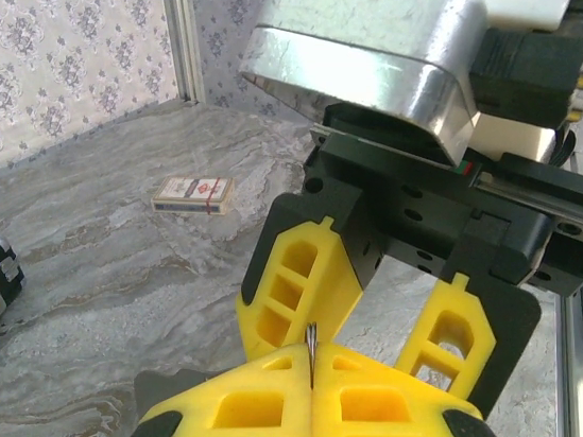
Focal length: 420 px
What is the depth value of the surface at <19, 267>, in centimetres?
38.9 cm
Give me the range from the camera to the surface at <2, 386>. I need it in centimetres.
31.9 cm
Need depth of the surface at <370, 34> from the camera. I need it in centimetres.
6.7 cm
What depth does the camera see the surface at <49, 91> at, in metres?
0.653 m
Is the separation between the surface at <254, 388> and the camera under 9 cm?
yes
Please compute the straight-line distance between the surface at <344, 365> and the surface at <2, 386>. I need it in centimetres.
34.4 cm
